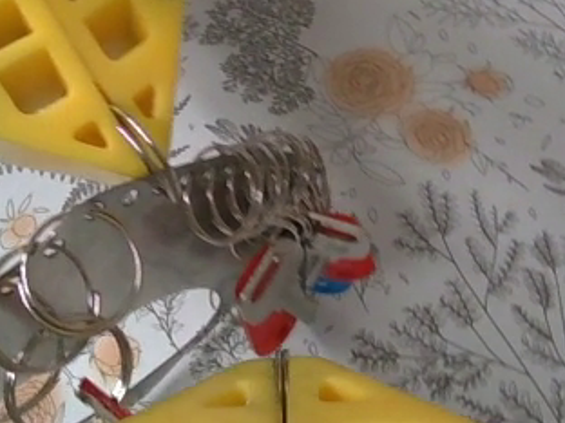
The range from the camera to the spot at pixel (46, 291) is 13.6 centimeters.
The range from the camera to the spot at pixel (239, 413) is 7.8 centimeters.
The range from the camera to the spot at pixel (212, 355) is 27.3 centimeters.
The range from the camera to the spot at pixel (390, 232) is 29.1 centimeters.
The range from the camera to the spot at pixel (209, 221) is 15.3 centimeters.
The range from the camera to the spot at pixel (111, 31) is 13.8 centimeters.
